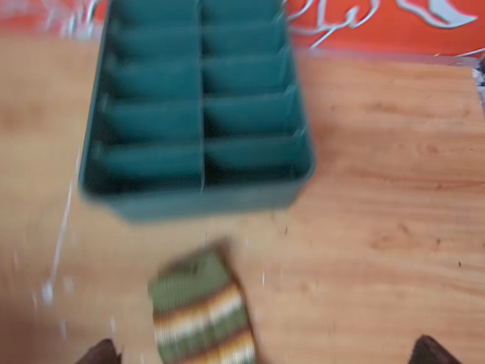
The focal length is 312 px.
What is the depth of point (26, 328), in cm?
31.8
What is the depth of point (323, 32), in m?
0.506
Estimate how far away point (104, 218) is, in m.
0.371
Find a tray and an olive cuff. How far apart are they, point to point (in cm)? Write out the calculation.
Tray: pixel (207, 200), depth: about 32.3 cm
Olive cuff: pixel (192, 279), depth: about 31.5 cm
Difference in the image plane: about 7.5 cm
Depth difference = 32.3 - 31.5 = 0.8 cm
Distance = sqrt(difference in the image plane^2 + depth difference^2) = sqrt(7.5^2 + 0.8^2) = 7.5 cm
